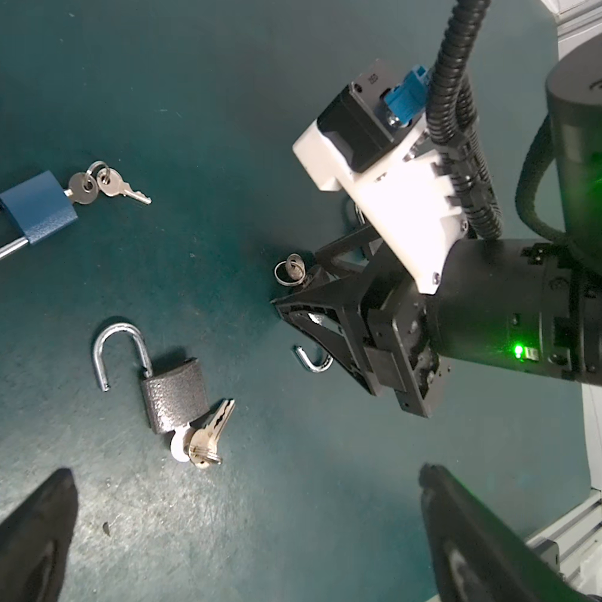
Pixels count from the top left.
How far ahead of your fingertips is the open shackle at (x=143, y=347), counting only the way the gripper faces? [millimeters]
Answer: Approximately 108 mm.
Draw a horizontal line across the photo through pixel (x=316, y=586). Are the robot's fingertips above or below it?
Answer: The robot's fingertips appear above pixel (x=316, y=586) in the photo.
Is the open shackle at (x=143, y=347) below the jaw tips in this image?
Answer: No.
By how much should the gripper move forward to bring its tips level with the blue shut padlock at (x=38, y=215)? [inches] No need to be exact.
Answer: 4 in ahead.
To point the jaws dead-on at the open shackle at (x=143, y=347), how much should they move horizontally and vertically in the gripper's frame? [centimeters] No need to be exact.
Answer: Go 5 cm to the left and 4 cm down.
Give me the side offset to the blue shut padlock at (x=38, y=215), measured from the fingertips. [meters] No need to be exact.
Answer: 0.09 m to the left or so.
